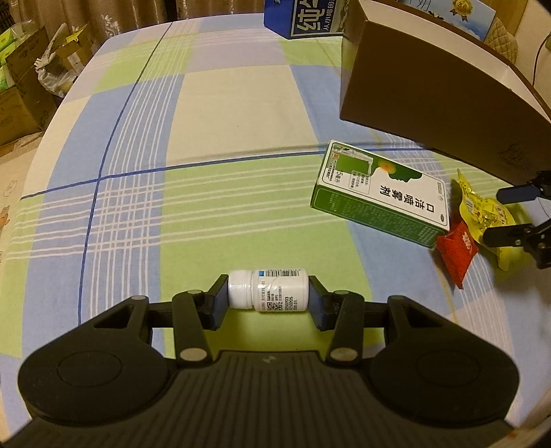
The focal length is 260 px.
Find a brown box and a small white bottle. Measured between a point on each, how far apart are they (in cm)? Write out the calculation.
Brown box: at (419, 80), depth ≈ 18.7 cm
Small white bottle: at (262, 289), depth ≈ 13.9 cm
Gap in the image plane ≈ 22.6 cm
Depth gap = 18.7 - 13.9 = 4.8 cm
Straight-line distance = √(gap in the image plane² + depth gap²) = √(22.6² + 4.8²) = 23.1 cm
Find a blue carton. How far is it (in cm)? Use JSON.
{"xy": [293, 19], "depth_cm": 33.4}
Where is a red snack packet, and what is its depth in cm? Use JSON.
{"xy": [458, 247], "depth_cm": 16.1}
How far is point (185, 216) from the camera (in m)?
0.197
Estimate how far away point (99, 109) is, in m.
0.262
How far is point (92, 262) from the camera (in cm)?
17.0
